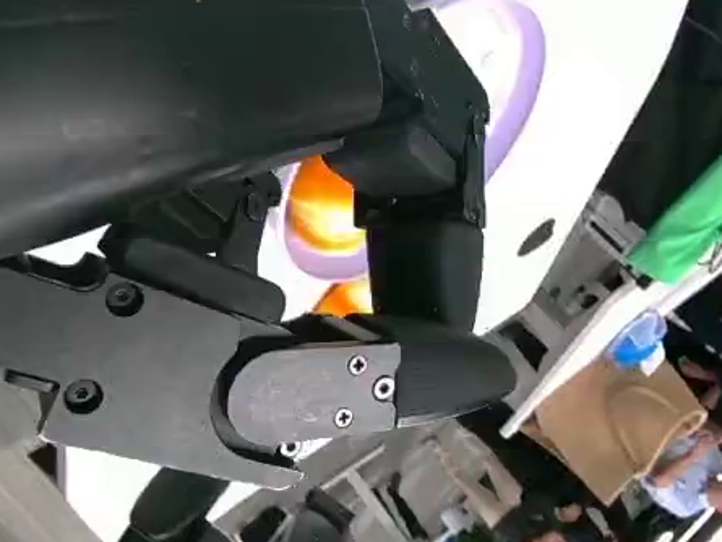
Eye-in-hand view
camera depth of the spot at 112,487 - 47.7 centimeters
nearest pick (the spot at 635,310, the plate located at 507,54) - the plate located at 507,54
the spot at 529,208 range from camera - 61.7 centimeters
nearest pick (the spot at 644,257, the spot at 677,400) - the spot at 644,257
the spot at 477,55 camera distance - 36.8 centimeters
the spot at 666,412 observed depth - 124.8 centimeters
